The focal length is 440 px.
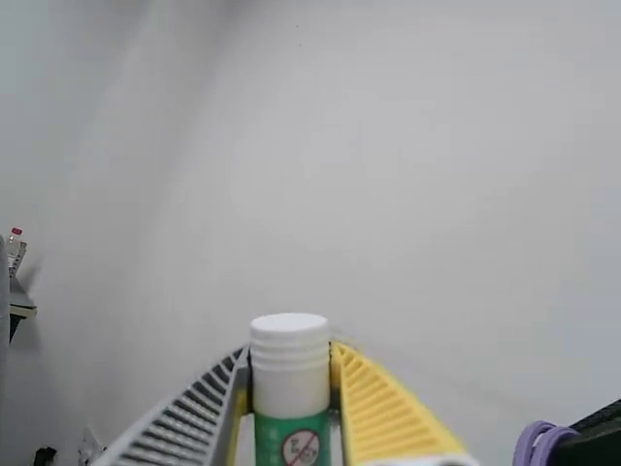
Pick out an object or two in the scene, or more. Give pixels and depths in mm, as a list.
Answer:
- glue stick (288, 389): 106 mm

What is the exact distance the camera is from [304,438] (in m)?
0.11

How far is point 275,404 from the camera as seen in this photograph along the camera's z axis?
0.350ft
